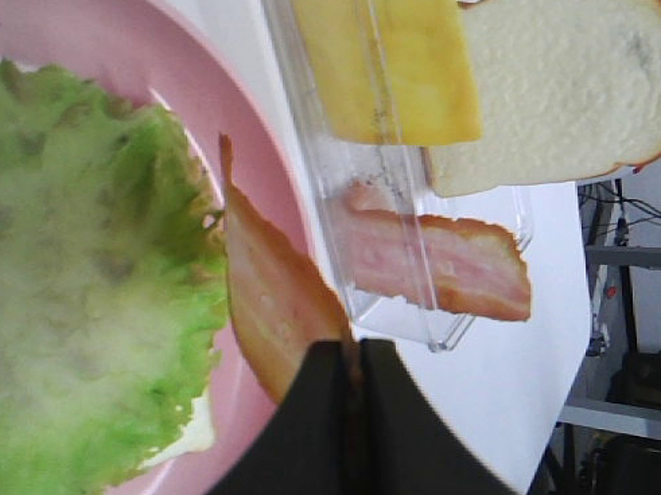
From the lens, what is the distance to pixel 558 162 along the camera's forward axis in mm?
339

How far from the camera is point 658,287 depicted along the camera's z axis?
3.93m

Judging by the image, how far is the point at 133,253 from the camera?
0.18 metres

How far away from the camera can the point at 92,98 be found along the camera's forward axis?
0.17 meters

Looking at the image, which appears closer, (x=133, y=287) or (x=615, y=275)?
(x=133, y=287)

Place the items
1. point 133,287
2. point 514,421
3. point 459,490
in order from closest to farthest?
1. point 459,490
2. point 133,287
3. point 514,421

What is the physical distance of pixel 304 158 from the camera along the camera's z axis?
29.1 cm

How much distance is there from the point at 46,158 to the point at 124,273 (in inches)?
1.42

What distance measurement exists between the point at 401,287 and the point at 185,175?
0.418ft

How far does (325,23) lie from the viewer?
255mm

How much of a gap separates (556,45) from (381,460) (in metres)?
0.28

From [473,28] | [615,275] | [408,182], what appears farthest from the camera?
[615,275]

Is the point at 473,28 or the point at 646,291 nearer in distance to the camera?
the point at 473,28

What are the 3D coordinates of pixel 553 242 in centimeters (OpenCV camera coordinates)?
(20.1, -0.4, 59.4)

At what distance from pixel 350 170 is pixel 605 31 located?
0.14 meters

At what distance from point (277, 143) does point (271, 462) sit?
6.04 inches

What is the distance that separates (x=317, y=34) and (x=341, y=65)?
0.053ft

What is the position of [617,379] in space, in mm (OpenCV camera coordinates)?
(1693, 780, 3956)

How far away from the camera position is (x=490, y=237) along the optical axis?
0.819 ft

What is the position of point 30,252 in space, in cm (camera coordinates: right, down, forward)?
(-7.0, 0.1, 15.9)

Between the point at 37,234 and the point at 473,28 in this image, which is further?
the point at 473,28

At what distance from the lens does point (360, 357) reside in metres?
0.11

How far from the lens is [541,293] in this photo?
0.57 m
